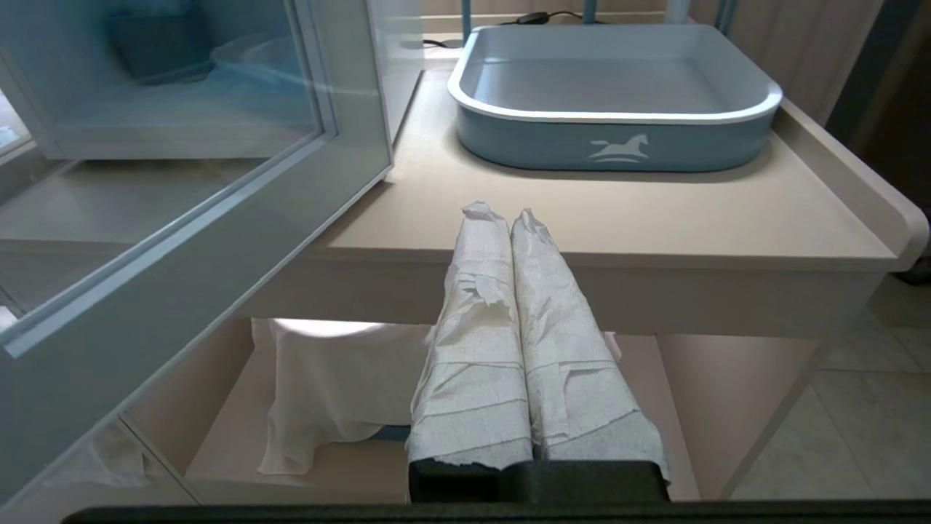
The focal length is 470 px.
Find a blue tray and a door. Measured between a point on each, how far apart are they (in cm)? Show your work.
Blue tray: at (618, 94), depth ≈ 63.4 cm
Door: at (181, 146), depth ≈ 49.8 cm
Difference in the image plane ≈ 51.9 cm
Depth difference = 63.4 − 49.8 = 13.6 cm
Straight-line distance = √(difference in the image plane² + depth difference²) = √(51.9² + 13.6²) = 53.7 cm
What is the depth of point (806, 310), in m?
0.419
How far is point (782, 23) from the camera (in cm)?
87.5
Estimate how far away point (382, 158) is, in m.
0.463
